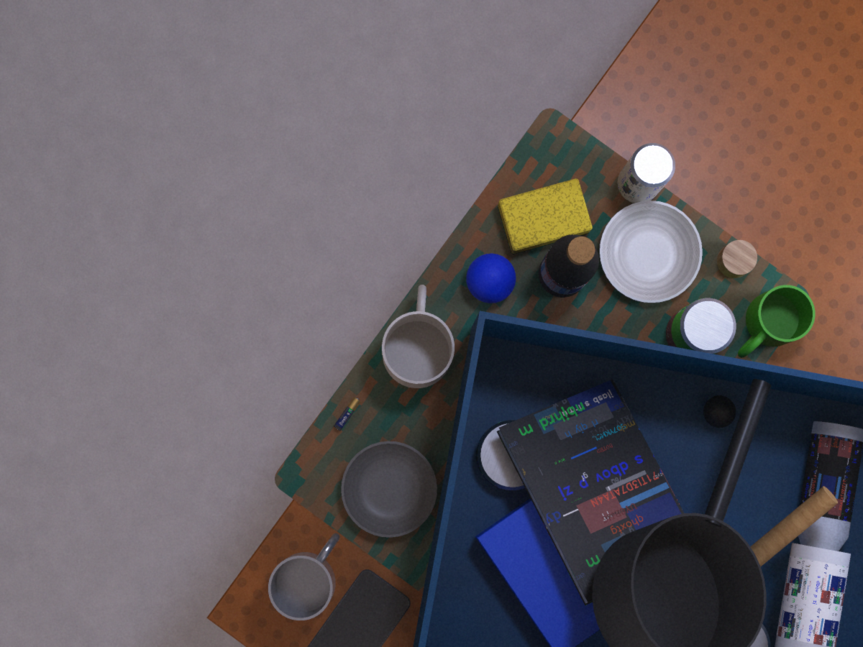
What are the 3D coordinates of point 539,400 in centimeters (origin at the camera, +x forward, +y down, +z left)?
(224.6, 9.5, -13.3)

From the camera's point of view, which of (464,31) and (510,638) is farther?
(464,31)

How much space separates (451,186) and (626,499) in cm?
112.9

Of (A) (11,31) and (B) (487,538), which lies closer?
(B) (487,538)

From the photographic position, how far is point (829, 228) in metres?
2.27

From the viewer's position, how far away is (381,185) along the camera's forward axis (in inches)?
124.68

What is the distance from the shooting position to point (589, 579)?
210.7cm

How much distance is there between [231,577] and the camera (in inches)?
122.17

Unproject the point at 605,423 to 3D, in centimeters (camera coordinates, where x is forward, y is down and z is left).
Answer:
(218.2, 11.9, -20.8)

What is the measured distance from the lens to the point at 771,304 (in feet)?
7.42

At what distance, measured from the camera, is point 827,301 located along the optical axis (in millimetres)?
2267

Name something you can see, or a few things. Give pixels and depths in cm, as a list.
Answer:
- book (588, 476): 215.3 cm
- bowl (389, 489): 223.2 cm

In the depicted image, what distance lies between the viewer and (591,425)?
2.18m

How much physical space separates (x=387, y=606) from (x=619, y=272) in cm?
49.9

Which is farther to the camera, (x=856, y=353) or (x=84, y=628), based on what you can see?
(x=84, y=628)

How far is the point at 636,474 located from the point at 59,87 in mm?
1466

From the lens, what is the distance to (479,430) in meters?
2.24

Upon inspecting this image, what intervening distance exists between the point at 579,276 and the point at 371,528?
40.3 cm
